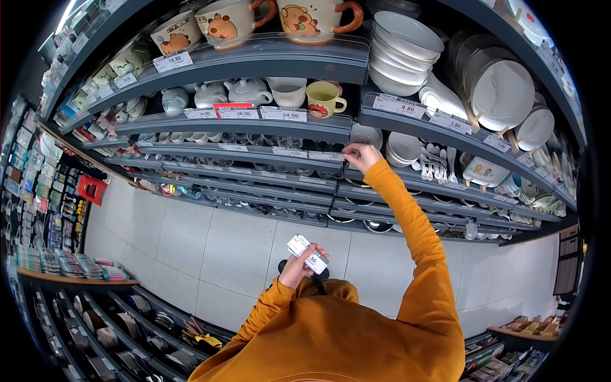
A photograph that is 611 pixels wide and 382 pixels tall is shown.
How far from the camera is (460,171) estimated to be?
526 mm

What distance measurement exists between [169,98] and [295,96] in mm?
345

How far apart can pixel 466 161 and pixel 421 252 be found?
0.475 meters

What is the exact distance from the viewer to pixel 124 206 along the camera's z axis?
1808mm

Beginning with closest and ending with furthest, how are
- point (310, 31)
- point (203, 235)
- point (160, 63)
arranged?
point (310, 31), point (160, 63), point (203, 235)

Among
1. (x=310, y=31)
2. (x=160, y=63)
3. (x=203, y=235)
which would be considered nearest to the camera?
(x=310, y=31)

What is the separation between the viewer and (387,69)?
9.92 inches

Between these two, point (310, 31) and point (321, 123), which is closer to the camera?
point (310, 31)

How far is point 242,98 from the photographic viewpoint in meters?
0.395

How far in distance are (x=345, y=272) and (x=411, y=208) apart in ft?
3.908

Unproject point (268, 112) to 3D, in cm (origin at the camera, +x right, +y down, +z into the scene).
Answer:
(-5.7, -17.8, 39.4)

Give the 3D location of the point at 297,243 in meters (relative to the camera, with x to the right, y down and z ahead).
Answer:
(0.007, 0.113, 0.450)

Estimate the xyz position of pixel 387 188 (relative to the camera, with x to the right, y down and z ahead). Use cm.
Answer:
(21.0, -1.4, 40.9)

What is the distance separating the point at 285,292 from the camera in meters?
0.387

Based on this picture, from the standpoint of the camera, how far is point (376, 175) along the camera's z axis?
0.426m

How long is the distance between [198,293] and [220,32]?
1883 millimetres

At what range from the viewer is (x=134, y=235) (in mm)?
1731

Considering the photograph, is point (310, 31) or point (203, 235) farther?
point (203, 235)

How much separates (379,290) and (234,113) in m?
1.500

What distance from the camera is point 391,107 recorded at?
29.7 cm

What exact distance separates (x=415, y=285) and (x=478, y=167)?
1.772 ft

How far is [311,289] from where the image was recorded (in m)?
0.567
